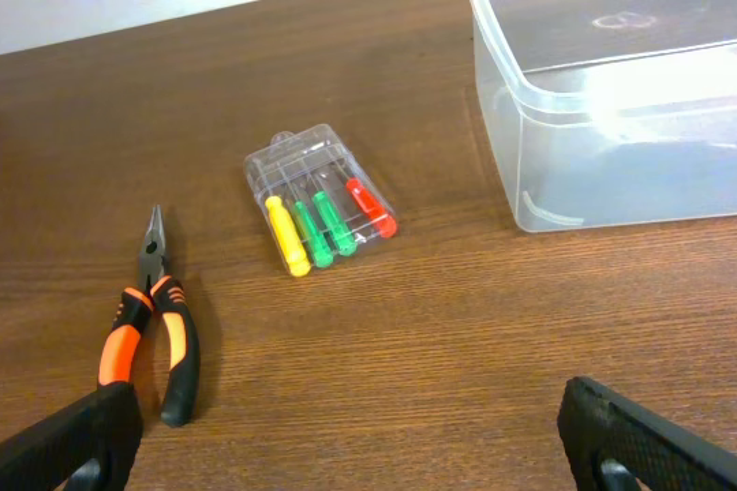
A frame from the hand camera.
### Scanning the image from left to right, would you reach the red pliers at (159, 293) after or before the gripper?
Before.

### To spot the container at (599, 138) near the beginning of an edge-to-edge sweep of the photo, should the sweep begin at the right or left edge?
Right.

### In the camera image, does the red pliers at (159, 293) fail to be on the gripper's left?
No.

